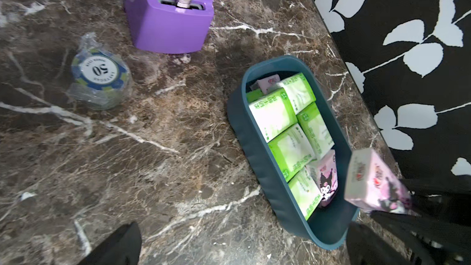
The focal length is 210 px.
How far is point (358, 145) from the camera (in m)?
0.494
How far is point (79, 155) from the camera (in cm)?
19.8
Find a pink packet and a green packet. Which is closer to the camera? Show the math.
Pink packet: at (374, 189), depth ≈ 18.0 cm
Green packet: at (290, 147), depth ≈ 27.2 cm
Compare the depths: 18.0 < 27.2
Closer to the camera: pink packet
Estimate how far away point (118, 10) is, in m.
0.264
